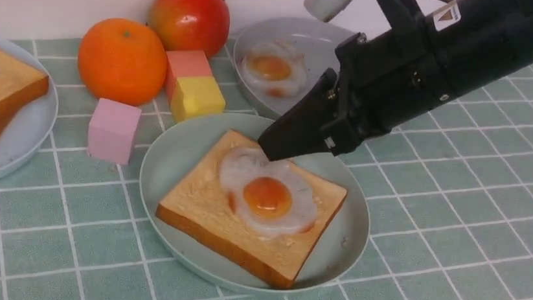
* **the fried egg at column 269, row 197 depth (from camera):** 45 centimeters
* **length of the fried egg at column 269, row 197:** 9 centimeters
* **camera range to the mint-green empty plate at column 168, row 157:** 50 centimeters
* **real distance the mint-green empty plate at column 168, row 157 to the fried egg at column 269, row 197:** 10 centimeters
